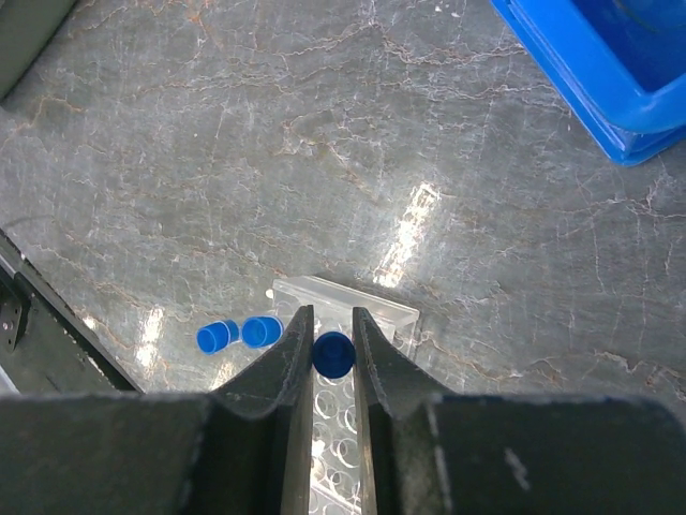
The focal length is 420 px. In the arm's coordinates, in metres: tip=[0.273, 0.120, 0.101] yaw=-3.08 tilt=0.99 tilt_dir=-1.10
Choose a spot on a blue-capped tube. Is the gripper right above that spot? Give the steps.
Blue-capped tube: pixel (333, 354)
Where the gripper would land: (422, 298)
Error right in the picture ≈ 0.016 m, after correcting for the viewing angle (in raw pixels, the point is left of the landing spot)
Error up in the picture ≈ -0.006 m
Picture right, in the arm's axes = (cos(yaw), sin(yaw)) = (cos(-3.08), sin(-3.08)) = (-0.998, -0.062)
Picture up, in the arm's axes = (-sin(yaw), cos(yaw)) = (0.062, -0.998)
Move = error right · picture right + error up · picture up = 0.016 · (-0.998, -0.062) + (-0.006) · (0.062, -0.998) = (-0.016, 0.005) m
Target = tip + move = (0.273, 0.120) + (-0.016, 0.005) = (0.257, 0.125) m
Distance to move = √((-0.016)² + 0.005²) = 0.017 m
Lined up (within 0.02 m)? 0.017 < 0.02, so yes
